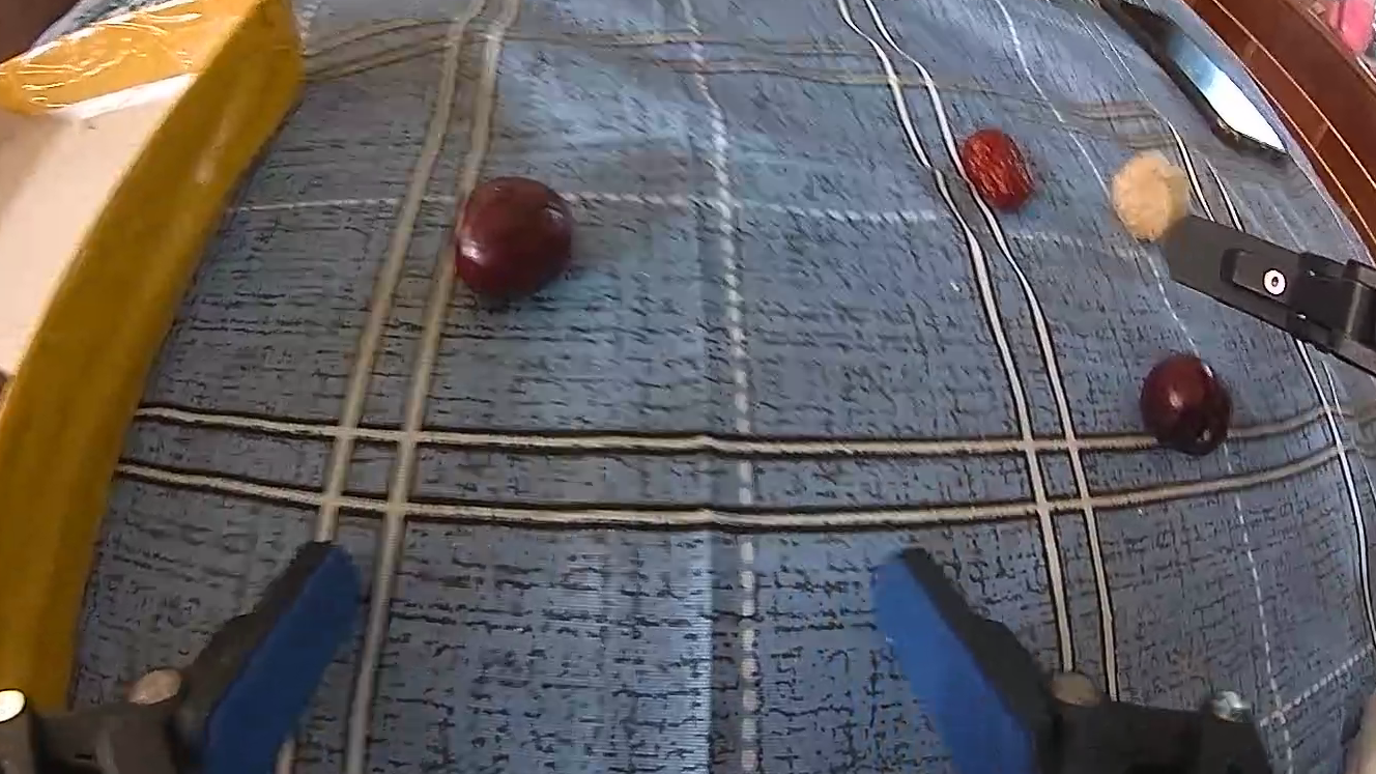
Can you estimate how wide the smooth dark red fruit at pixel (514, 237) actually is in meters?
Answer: Approximately 0.025 m
